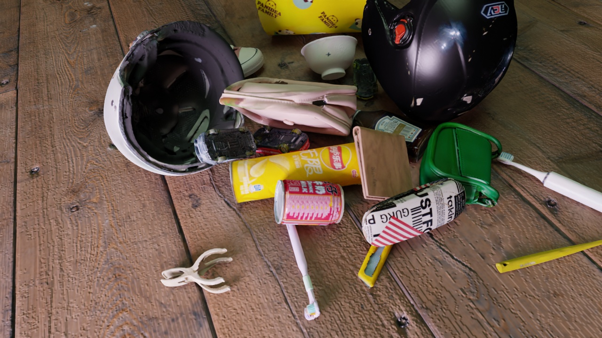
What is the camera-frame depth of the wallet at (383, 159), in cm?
66.8
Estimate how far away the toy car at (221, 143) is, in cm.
70.7
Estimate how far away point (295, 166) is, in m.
0.659
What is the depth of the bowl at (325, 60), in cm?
89.3
